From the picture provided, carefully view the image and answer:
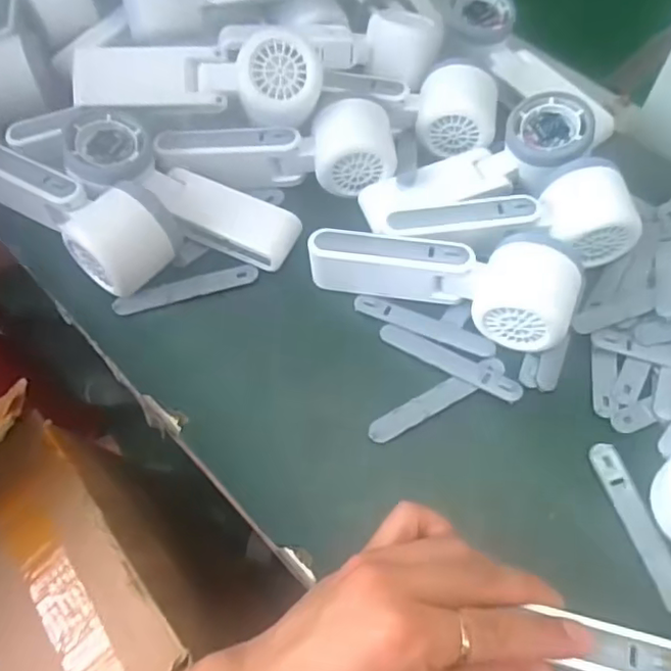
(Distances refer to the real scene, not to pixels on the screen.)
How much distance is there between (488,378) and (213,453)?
17.1 cm

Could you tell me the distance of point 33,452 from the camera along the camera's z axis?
584mm

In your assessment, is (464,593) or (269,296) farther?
(269,296)

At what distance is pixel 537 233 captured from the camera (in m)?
0.410

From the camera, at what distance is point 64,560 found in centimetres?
56.4

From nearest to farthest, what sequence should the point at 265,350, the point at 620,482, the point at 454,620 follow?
the point at 454,620, the point at 620,482, the point at 265,350

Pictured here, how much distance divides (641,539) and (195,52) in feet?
1.339

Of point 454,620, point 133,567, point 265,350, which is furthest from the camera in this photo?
point 133,567

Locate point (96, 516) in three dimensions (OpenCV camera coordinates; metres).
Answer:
(-0.211, 0.160, 0.560)

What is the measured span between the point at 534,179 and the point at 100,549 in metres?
0.463

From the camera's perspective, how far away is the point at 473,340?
0.402 metres

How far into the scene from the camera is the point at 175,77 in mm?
427

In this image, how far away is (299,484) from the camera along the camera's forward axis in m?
0.363

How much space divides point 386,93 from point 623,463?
29.9cm

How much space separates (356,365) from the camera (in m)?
0.397

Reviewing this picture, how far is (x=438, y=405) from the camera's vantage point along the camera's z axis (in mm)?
382

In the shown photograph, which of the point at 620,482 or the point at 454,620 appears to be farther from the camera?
the point at 620,482

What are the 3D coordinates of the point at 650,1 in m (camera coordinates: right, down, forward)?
(0.298, -0.316, 0.599)

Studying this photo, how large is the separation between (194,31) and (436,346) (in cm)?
31.0

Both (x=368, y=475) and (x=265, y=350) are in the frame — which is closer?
(x=368, y=475)

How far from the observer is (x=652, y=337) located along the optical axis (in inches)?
15.45

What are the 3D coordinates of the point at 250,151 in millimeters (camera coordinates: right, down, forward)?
(-57, -124, 430)

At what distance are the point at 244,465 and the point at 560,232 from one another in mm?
249
